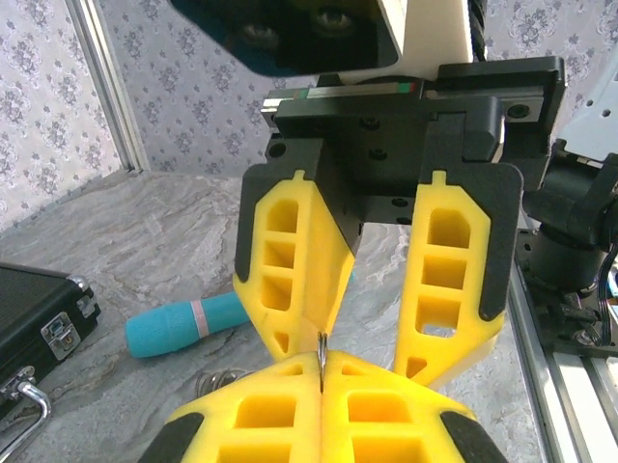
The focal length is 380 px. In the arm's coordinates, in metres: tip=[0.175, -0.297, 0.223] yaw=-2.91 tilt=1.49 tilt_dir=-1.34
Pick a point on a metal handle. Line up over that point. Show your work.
Metal handle: pixel (20, 388)
Where the gripper would land: below the picture
Error right in the picture ≈ -0.255 m
Error up in the picture ≈ 0.136 m
Picture right, in the arm's axes = (cos(yaw), sin(yaw)) = (cos(-2.91), sin(-2.91)) = (-0.973, -0.230)
Picture up, in the arm's axes = (-sin(yaw), cos(yaw)) = (0.230, -0.973)
Move = error right × picture right + error up × picture up = -0.255 × (-0.973, -0.230) + 0.136 × (0.230, -0.973) = (0.279, -0.074) m
Target = tip + move = (0.175, -0.297) + (0.279, -0.074) = (0.454, -0.371) m
Distance to move = √(0.279² + (-0.074)²) = 0.289 m
Lined up before moving (within 0.02 m)? 0.289 ≥ 0.02, so no
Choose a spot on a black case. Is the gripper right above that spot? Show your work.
Black case: pixel (50, 311)
Where the gripper would land: below the picture
Error right in the picture ≈ -0.252 m
Error up in the picture ≈ 0.193 m
Picture right, in the arm's axes = (cos(yaw), sin(yaw)) = (cos(-2.91), sin(-2.91)) = (-0.973, -0.230)
Picture up, in the arm's axes = (-sin(yaw), cos(yaw)) = (0.230, -0.973)
Move = error right × picture right + error up × picture up = -0.252 × (-0.973, -0.230) + 0.193 × (0.230, -0.973) = (0.290, -0.130) m
Target = tip + move = (0.175, -0.297) + (0.290, -0.130) = (0.465, -0.427) m
Distance to move = √(0.290² + (-0.130)²) = 0.318 m
Lined up (within 0.02 m)? 0.318 ≥ 0.02, so no
